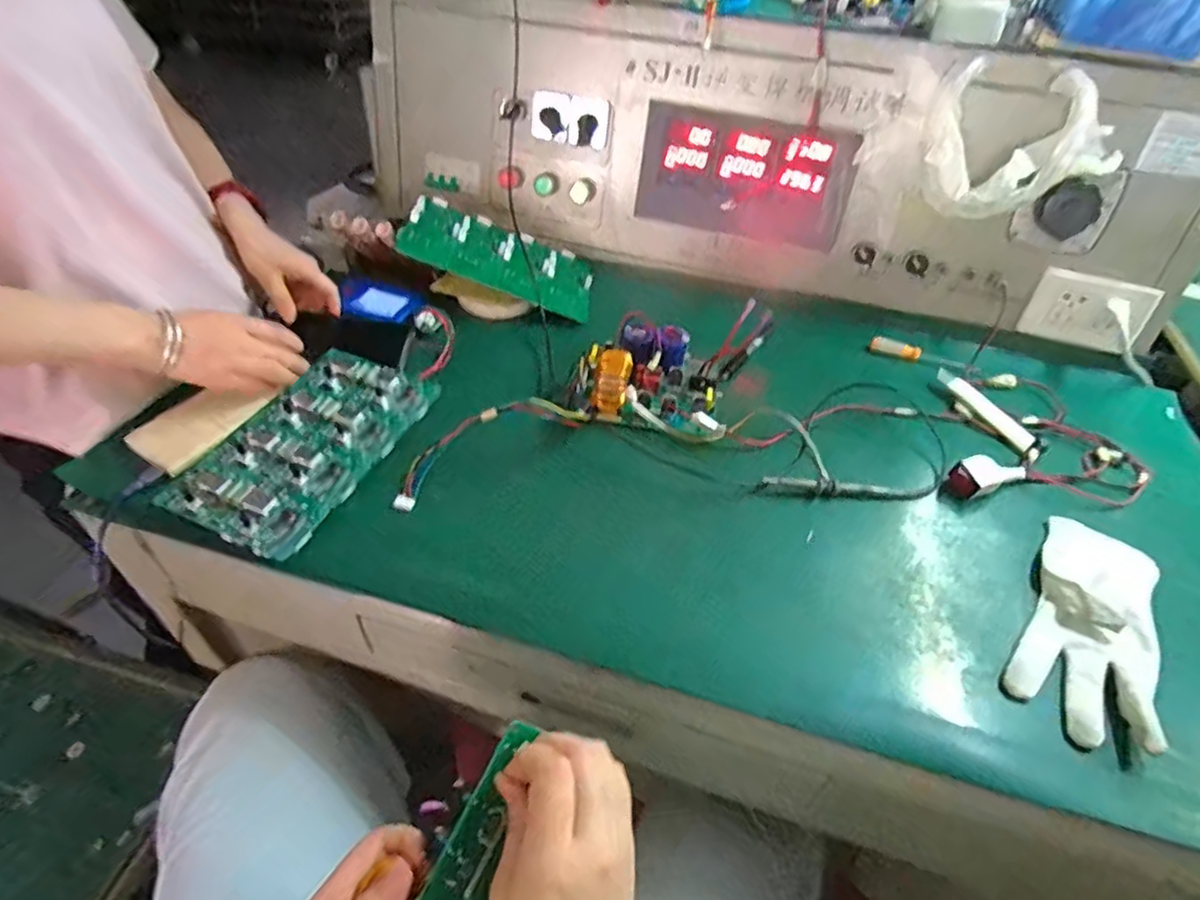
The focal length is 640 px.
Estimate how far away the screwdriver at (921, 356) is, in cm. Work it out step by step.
Edges: (867, 345), (978, 370)
Physical span parallel to the image plane: about 13.6 cm
Span in pixels = sqrt((978 - 867)^2 + (370 - 345)^2) = 114 px
Distance = focal length * physical span / span in pixels = 640 * 13.6 / 114 = 76.4 cm
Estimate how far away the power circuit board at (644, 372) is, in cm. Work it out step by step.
Edges: (566, 394), (725, 429)
Physical span parallel to the image plane: about 17.1 cm
Span in pixels = sqrt((725 - 566)^2 + (429 - 394)^2) = 163 px
Distance = focal length * physical span / span in pixels = 640 * 17.1 / 163 = 67.1 cm
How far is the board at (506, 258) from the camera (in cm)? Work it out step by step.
Edges: (404, 222), (590, 302)
Physical span parallel to the image plane: about 24.8 cm
Span in pixels = sqrt((590 - 404)^2 + (302 - 222)^2) = 202 px
Distance = focal length * physical span / span in pixels = 640 * 24.8 / 202 = 78.6 cm
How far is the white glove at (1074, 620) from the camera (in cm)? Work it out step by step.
Edges: (1084, 524), (1084, 750)
Physical span parallel to the image plane: about 17.8 cm
Span in pixels = 750 - 524 = 226 px
Distance = focal length * physical span / span in pixels = 640 * 17.8 / 226 = 50.4 cm
